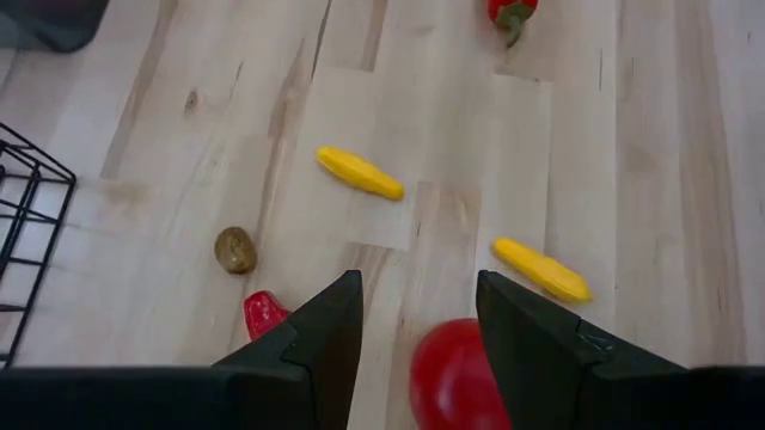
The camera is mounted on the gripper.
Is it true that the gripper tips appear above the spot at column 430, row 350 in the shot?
yes
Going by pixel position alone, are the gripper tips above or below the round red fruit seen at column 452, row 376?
above
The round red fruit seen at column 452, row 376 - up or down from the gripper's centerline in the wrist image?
down
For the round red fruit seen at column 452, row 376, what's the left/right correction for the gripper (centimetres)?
right 2.1
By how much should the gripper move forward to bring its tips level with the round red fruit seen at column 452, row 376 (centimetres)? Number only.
5.0
